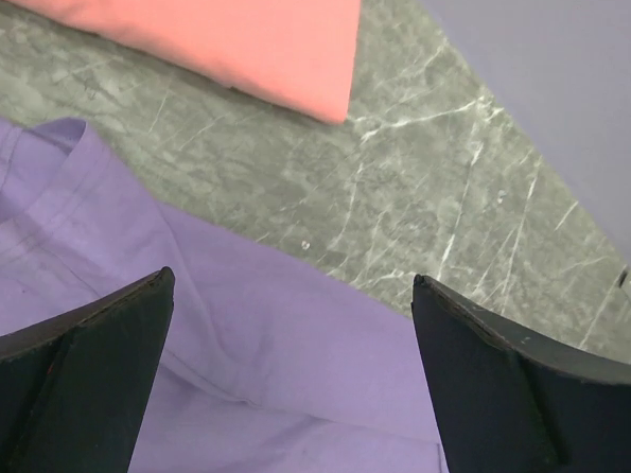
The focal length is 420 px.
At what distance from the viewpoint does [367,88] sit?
0.379 metres

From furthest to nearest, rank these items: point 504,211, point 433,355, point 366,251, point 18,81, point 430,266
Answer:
1. point 504,211
2. point 430,266
3. point 366,251
4. point 18,81
5. point 433,355

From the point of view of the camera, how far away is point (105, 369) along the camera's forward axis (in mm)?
100

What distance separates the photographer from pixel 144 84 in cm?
28.4

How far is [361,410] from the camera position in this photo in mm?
368

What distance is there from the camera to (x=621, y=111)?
41.6 cm

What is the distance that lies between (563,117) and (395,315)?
0.291 metres

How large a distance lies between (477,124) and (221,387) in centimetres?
36.9

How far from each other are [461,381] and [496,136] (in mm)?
428

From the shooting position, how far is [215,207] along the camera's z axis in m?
0.308

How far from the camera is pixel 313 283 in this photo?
0.347 metres

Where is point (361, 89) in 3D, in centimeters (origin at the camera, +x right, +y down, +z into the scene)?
(4.1, -13.3, 37.6)

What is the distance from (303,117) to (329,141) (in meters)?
0.030

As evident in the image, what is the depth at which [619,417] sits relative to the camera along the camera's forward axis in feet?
0.170

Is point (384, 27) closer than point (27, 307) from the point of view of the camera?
No

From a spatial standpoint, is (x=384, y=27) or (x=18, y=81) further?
(x=384, y=27)

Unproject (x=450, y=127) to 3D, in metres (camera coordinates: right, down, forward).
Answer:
(0.140, -0.113, 0.430)

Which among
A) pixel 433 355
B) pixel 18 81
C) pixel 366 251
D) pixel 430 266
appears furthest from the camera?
pixel 430 266

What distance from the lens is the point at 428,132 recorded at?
0.416 metres

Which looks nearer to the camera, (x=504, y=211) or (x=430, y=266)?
(x=430, y=266)

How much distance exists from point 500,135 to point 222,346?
0.377 metres

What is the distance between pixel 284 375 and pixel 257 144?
185 mm

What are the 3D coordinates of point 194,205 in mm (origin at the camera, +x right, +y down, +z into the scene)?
(-88, -23, 300)
